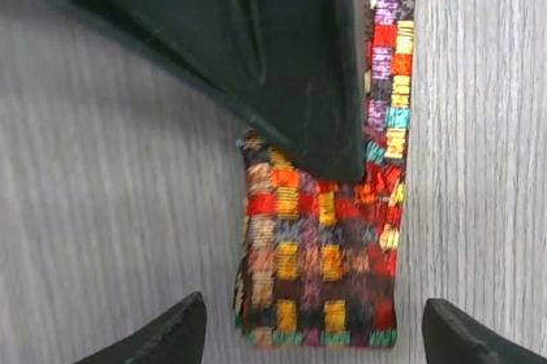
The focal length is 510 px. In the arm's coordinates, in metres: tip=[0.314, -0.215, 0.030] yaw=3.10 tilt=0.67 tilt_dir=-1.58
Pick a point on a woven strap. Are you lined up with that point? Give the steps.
Woven strap: pixel (317, 274)
Spot straight below the gripper: (319, 307)
Offset right in the picture: about 0.000 m
Offset up in the picture: about 0.011 m
Picture right, in the arm's axes = (cos(yaw), sin(yaw)) = (cos(3.10), sin(3.10)) = (-0.999, 0.042)
Picture up, in the arm's axes = (-sin(yaw), cos(yaw)) = (-0.042, -0.999)
Move = offset right * picture right + offset up * picture up = 0.000 * (-0.999, 0.042) + 0.011 * (-0.042, -0.999) = (0.000, -0.011) m
Target = tip + move = (0.314, -0.215) + (0.000, -0.011) = (0.314, -0.226) m
Length of the move = sqrt(0.000^2 + (-0.011)^2) = 0.011 m
Lined up (within 0.02 m)? 0.011 < 0.02, so yes
